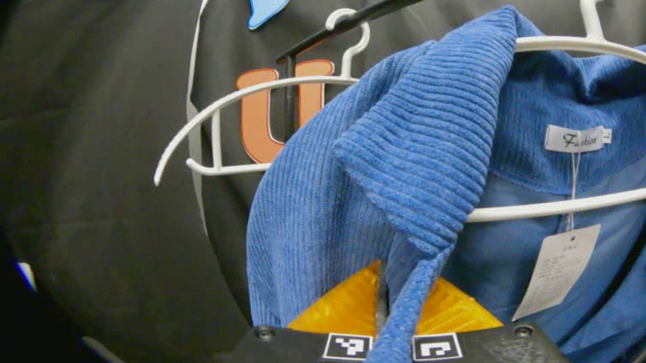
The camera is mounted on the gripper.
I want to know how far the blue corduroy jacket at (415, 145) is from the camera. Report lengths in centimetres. 8.4 centimetres
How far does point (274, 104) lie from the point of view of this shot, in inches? 25.7 inches
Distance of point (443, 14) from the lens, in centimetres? 42.3 centimetres
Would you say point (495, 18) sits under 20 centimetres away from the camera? Yes
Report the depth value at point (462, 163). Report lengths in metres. 0.078 metres
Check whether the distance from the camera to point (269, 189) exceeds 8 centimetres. Yes
